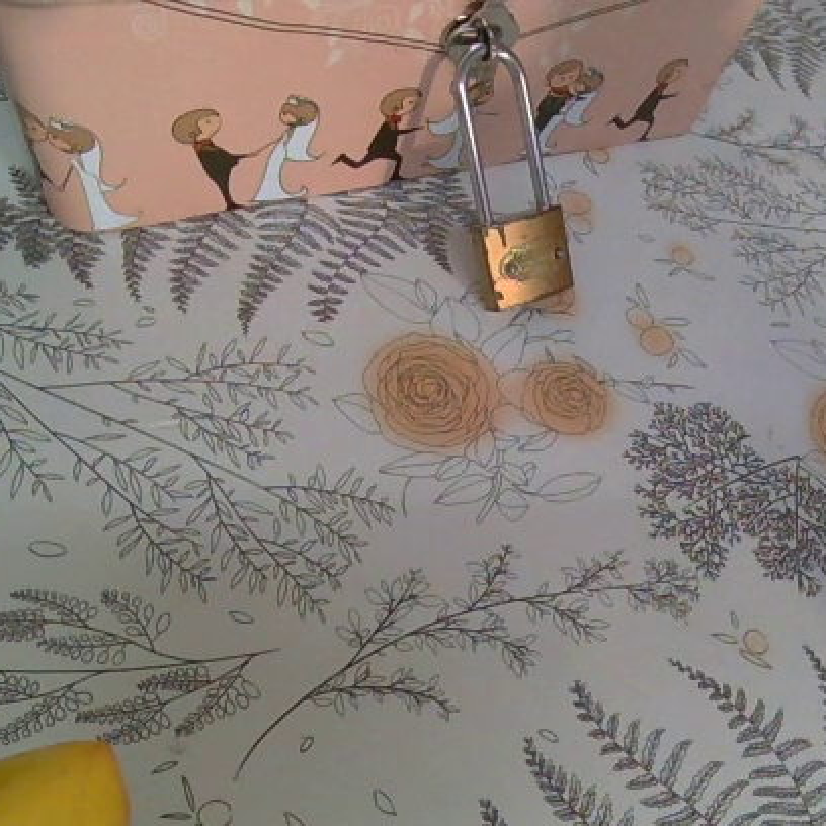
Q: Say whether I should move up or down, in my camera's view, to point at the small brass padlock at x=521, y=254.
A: Up
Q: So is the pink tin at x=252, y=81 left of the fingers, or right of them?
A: Left
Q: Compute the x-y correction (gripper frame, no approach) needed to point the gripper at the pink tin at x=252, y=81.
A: Left: 67 mm, up: 78 mm
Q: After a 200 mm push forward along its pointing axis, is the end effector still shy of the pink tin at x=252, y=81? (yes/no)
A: No
